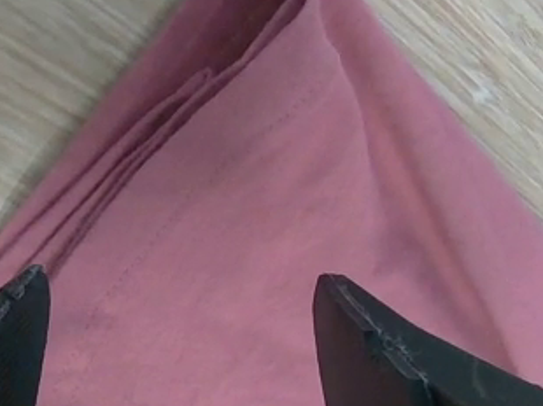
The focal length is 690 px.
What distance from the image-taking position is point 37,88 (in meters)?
0.16

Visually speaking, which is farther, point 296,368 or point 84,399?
point 296,368

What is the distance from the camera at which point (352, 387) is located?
0.381 feet

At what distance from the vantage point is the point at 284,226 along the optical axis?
198 mm

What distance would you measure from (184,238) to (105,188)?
2.7cm

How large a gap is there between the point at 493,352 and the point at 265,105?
0.14 metres

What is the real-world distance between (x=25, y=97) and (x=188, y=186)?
0.157 ft

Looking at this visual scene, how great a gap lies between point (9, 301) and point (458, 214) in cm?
15.5

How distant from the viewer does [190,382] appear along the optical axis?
0.21 m

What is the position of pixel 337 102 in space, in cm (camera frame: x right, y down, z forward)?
(1.7, -2.7, 18.6)

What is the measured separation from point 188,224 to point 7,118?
0.06 meters

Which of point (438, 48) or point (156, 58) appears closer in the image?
point (156, 58)

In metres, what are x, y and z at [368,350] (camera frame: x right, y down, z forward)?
(0.014, 0.022, 0.105)

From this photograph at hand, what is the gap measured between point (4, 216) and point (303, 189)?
0.08 m

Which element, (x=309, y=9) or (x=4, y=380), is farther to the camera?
(x=309, y=9)

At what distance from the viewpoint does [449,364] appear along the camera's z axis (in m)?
0.09

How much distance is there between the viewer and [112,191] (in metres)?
0.18

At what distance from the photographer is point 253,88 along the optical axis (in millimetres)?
176

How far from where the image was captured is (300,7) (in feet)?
0.56

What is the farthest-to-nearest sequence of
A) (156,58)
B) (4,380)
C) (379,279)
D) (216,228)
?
(379,279)
(216,228)
(156,58)
(4,380)

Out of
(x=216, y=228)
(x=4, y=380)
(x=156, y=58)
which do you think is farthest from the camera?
(x=216, y=228)

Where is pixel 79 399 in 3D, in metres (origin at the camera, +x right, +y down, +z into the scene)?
(-0.055, 0.057, 0.193)

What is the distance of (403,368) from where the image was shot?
0.298ft
